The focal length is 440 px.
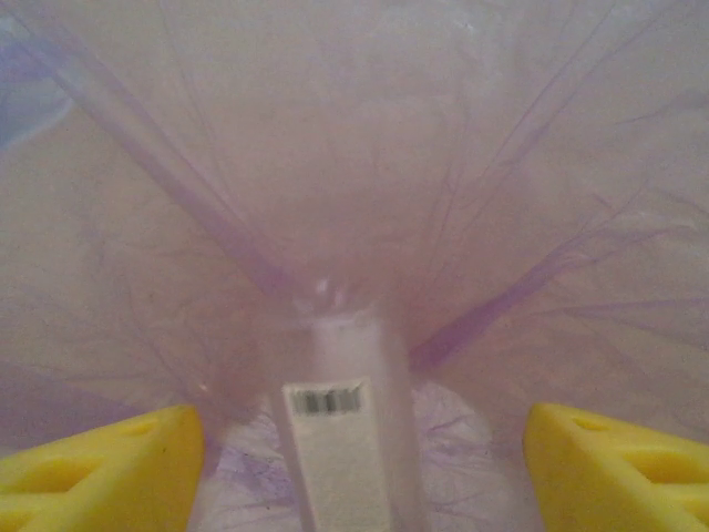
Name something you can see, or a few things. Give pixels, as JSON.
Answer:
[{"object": "liner", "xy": [356, 166]}, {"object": "barcode label", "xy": [338, 438]}]

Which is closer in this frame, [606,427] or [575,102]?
[606,427]

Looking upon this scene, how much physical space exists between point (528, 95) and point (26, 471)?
324 millimetres

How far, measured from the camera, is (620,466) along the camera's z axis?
0.064m

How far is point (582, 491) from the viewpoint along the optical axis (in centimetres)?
7.1

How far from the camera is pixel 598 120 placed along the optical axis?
326mm

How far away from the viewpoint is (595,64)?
290 mm

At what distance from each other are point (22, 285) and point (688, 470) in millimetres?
290

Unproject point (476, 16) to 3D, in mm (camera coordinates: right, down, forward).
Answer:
(70, -143, 248)

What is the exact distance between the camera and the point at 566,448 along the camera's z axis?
2.98 inches

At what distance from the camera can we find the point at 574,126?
1.074ft

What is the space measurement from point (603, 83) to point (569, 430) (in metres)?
0.309

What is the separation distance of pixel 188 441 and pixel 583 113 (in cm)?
34.2

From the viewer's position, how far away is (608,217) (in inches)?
14.09

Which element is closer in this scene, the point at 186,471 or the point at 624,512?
the point at 624,512

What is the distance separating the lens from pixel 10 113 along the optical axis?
0.706ft

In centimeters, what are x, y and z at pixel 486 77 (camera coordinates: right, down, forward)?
(8.4, -12.1, 27.8)

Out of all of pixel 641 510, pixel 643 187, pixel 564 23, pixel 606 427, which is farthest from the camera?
pixel 643 187
